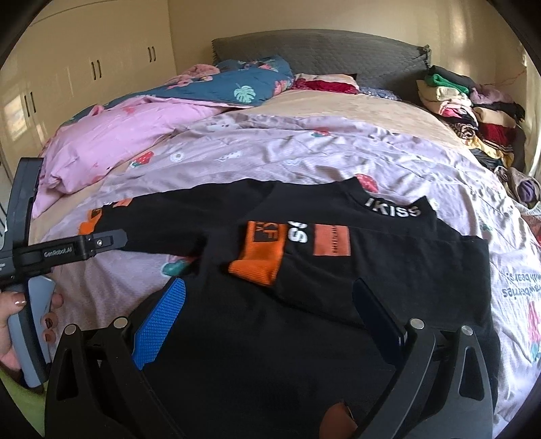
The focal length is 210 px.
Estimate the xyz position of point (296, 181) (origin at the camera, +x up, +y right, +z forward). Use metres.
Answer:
(0.069, 0.048, 0.349)

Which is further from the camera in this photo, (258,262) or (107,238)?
(258,262)

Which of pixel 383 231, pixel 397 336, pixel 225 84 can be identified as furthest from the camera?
pixel 225 84

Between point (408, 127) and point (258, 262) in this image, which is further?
point (408, 127)

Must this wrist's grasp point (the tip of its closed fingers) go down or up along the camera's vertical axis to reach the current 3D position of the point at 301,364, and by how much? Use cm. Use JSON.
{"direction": "down", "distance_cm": 7.9}

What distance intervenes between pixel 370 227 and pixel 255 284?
0.535 ft

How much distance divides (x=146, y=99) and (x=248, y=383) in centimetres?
93.3

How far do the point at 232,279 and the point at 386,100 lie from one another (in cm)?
160.2

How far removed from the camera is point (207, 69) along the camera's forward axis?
104.7 centimetres

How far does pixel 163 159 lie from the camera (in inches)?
17.71

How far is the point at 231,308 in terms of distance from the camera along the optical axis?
0.185 m

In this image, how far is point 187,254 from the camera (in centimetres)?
24.4

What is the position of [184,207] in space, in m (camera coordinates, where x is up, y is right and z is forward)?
(0.021, -0.129, 0.300)

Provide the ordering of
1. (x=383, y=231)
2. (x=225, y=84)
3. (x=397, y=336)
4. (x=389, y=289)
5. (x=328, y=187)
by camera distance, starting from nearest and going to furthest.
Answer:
1. (x=397, y=336)
2. (x=389, y=289)
3. (x=383, y=231)
4. (x=328, y=187)
5. (x=225, y=84)

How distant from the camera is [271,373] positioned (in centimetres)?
13.2

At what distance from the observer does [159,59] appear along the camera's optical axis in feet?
5.565

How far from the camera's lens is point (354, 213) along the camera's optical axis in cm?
26.9

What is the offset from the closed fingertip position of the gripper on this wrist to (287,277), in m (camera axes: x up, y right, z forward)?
(-0.016, 0.017, 0.062)

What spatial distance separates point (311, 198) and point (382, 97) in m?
1.557

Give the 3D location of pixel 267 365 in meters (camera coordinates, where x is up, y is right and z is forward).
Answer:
(-0.116, -0.001, 0.138)

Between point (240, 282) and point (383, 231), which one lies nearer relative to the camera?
point (240, 282)

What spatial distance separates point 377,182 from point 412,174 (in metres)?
0.110

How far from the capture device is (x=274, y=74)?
3.258ft

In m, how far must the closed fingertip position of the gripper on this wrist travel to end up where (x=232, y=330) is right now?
0.078

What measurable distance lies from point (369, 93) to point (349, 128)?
1207 mm

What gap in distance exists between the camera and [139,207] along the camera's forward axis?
32.0cm

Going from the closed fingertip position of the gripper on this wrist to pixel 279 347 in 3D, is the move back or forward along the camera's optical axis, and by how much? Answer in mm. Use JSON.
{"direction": "forward", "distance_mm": 22}
